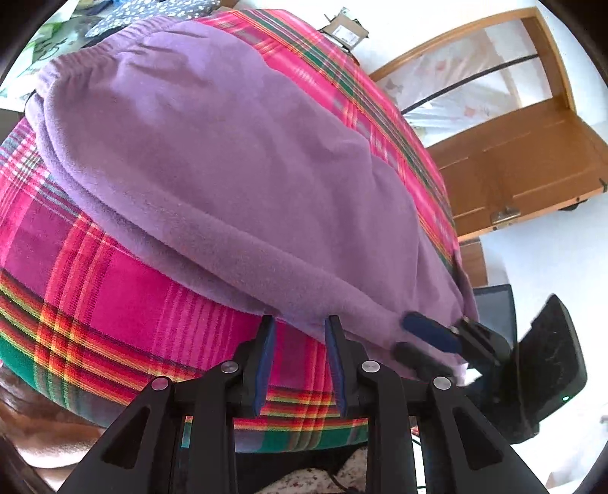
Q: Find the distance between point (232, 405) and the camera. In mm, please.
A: The z-distance from the camera to point (232, 405) is 63 mm.
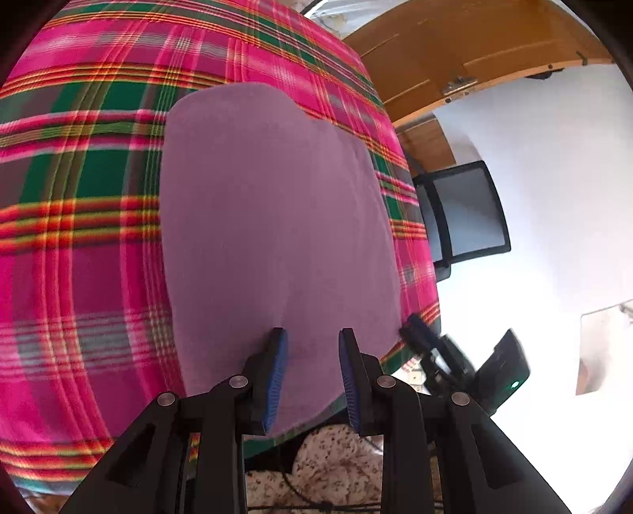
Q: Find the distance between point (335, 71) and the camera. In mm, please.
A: The z-distance from the camera to point (335, 71) is 332 mm.
